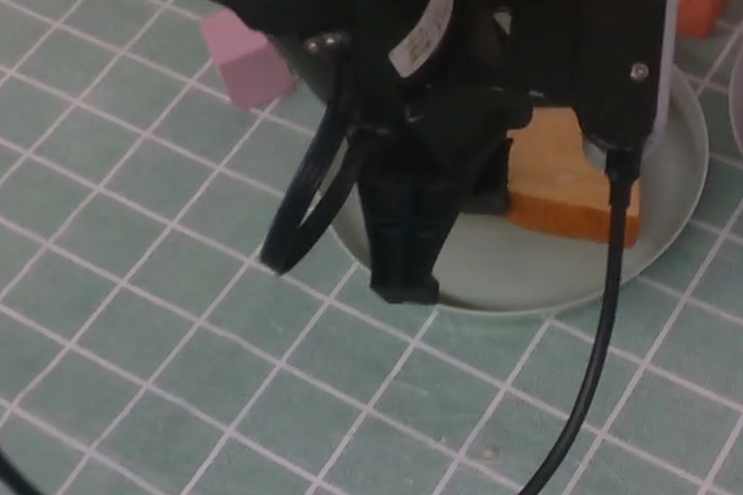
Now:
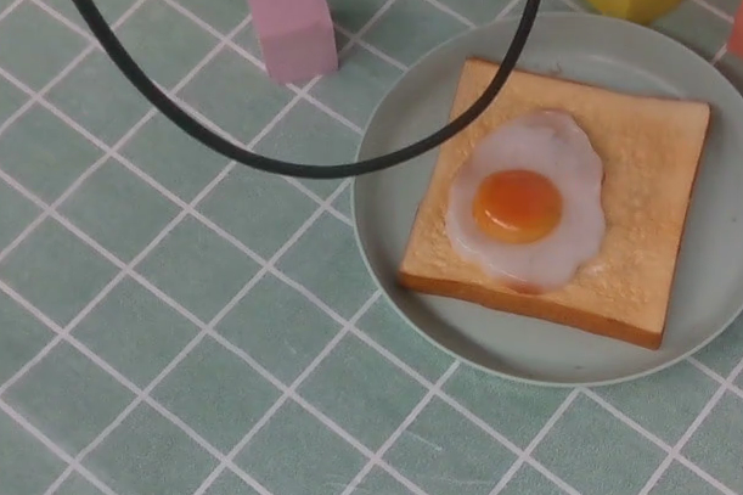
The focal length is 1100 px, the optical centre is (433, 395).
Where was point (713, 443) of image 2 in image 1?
[680, 350]
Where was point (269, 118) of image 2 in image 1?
[237, 139]
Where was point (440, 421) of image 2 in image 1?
[424, 368]
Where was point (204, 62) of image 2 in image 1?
[174, 103]
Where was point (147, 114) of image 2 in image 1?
[128, 153]
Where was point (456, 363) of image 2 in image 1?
[432, 314]
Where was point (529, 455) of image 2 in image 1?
[510, 385]
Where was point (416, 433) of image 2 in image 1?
[403, 382]
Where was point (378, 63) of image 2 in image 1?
hidden
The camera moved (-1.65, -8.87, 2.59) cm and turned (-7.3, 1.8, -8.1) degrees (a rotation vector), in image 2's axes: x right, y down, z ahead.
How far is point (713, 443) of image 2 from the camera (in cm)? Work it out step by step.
Match in image 1: (680, 350)
Lens distortion: small
Corrected for the turn = (680, 350) rotated by (7.3, -1.8, 8.1) degrees = (660, 243)
Shift in y = 243 − 443 = -200 px
Pixels from centre = 243 − 395 = -152 px
Depth = (focal length × move down − pixels from centre × move ahead) ÷ shift = (1100 × (-8.87) − (-152) × 2.59) ÷ (-200) = (-9757 − (-393.68)) ÷ (-200) = -9363.32 ÷ (-200) = 46.8 cm
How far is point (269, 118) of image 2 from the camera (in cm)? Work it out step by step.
Match in image 1: (237, 139)
Lens distortion: small
Corrected for the turn = (237, 139) rotated by (7.3, -1.8, 8.1) degrees = (243, -45)
Shift in y = -45 − 118 = -163 px
Pixels from centre = -45 − 395 = -440 px
Depth = (focal length × move down − pixels from centre × move ahead) ÷ shift = (1100 × (-8.87) − (-440) × 2.59) ÷ (-163) = (-9757 − (-1139.6)) ÷ (-163) = -8617.4 ÷ (-163) = 52.9 cm
